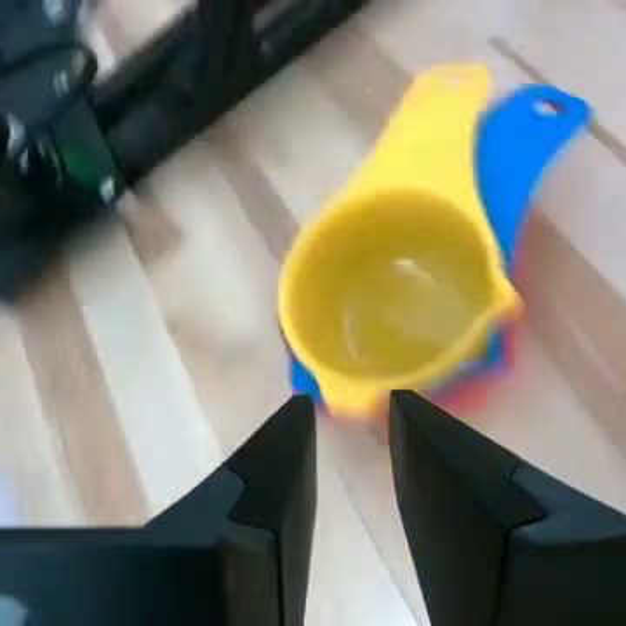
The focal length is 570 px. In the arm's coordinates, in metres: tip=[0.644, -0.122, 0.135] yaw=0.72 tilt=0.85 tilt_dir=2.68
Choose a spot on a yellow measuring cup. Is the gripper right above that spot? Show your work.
Yellow measuring cup: pixel (397, 315)
Where the gripper would land: (456, 494)
Offset right in the picture ~ -0.015 m
Offset up in the picture ~ 0.074 m
Picture right, in the arm's axes = (cos(yaw), sin(yaw)) = (cos(0.72), sin(0.72)) = (0.752, 0.659)
Picture up, in the arm's axes = (-sin(yaw), cos(yaw)) = (-0.659, 0.752)
Move = offset right * picture right + offset up * picture up = -0.015 * (0.752, 0.659) + 0.074 * (-0.659, 0.752) = (-0.060, 0.046) m
Goal = tip + move = (0.644, -0.122) + (-0.060, 0.046) = (0.584, -0.076) m
Distance to move = sqrt((-0.060)**2 + 0.046**2) = 0.076 m
Lined up (within 0.02 m)? 0.076 >= 0.02, so no
